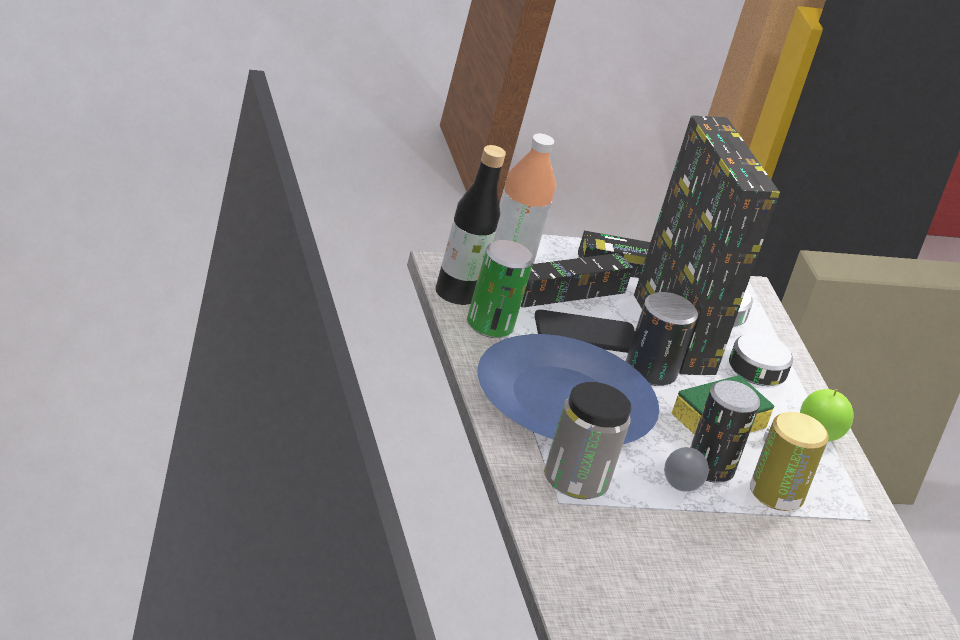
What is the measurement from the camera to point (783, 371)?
3.392 meters

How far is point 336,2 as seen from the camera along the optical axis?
6178 mm

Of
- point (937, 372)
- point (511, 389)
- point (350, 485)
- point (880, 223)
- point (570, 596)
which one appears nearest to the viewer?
point (350, 485)

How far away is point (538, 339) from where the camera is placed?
3331 millimetres

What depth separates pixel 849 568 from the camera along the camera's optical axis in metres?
3.096

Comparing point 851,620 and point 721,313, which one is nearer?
point 851,620

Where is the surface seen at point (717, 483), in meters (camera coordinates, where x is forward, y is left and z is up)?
(3.180, -0.307, -0.211)

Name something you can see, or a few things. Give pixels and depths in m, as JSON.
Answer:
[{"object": "can", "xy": [662, 337], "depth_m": 3.289}]

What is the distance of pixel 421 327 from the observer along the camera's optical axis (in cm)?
504.0

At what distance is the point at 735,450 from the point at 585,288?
0.419 metres

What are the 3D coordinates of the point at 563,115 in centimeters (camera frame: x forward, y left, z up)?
(595.8, -20.2, 49.6)

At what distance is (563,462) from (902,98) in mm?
2218

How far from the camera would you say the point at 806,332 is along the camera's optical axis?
15.063 feet

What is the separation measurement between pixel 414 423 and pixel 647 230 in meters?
1.056

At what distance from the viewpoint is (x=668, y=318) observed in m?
3.276

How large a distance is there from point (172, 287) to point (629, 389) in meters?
1.855

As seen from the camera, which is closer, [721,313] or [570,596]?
[570,596]

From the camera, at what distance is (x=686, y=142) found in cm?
336.9
